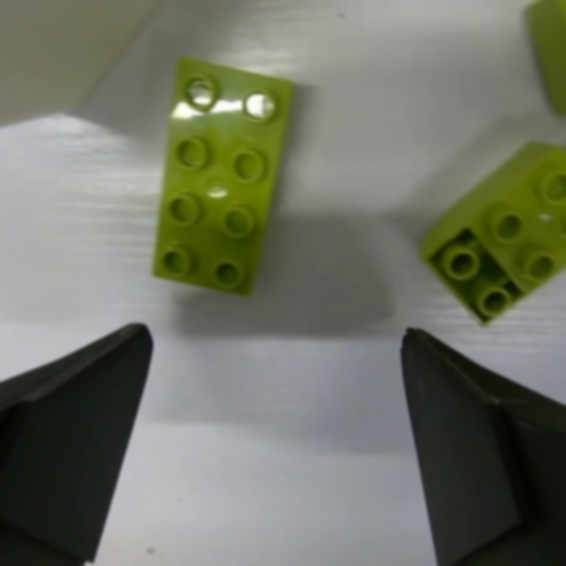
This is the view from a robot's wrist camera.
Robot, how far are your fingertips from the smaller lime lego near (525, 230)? approximately 8.2 centimetres
